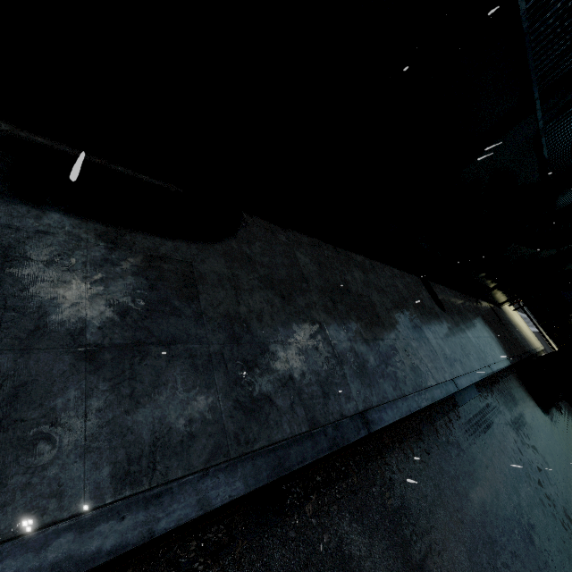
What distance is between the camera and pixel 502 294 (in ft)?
73.8

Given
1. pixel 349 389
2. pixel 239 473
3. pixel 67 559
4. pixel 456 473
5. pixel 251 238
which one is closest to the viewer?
pixel 67 559

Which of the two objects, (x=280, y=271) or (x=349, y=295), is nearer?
(x=280, y=271)

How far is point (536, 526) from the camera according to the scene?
724 centimetres

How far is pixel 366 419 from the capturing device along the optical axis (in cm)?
465

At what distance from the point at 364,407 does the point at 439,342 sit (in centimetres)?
571

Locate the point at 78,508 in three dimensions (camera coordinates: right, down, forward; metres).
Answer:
(-1.47, 1.58, 2.03)

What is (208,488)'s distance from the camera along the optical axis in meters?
2.62

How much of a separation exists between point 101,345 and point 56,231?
4.46 feet

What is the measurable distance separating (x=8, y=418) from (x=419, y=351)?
8.02 m

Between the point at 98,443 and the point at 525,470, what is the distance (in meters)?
12.0

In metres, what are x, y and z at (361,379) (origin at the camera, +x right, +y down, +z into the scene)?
(1.38, 1.70, 5.21)

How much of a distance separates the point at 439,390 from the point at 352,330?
10.5 feet

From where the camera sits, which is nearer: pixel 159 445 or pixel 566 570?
pixel 159 445

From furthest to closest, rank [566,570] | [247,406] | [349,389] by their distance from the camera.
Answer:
[566,570] > [349,389] > [247,406]

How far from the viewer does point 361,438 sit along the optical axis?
15.3ft

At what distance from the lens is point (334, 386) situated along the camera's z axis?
4.61 metres

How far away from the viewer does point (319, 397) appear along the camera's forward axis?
167 inches

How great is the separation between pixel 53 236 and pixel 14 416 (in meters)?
1.76

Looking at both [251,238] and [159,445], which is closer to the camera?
[159,445]

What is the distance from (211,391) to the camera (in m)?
3.17

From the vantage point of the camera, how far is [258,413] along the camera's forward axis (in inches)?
135

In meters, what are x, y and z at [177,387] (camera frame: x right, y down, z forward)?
(-1.12, 1.05, 2.95)
